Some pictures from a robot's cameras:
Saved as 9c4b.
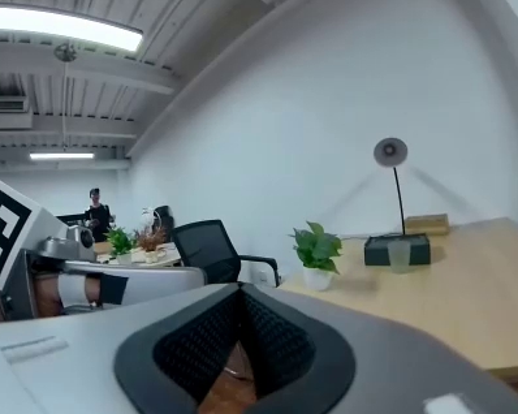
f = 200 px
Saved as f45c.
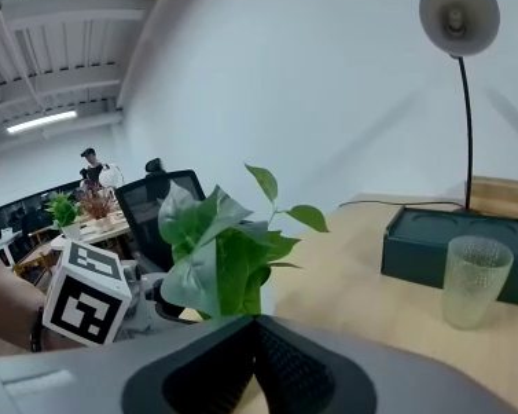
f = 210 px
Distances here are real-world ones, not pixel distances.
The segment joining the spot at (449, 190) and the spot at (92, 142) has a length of 17.6 ft.
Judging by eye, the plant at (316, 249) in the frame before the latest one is 1.9 ft from the camera.
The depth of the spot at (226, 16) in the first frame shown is 4.8 ft.
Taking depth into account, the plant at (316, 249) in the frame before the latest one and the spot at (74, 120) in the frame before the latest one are 13.6 ft apart.
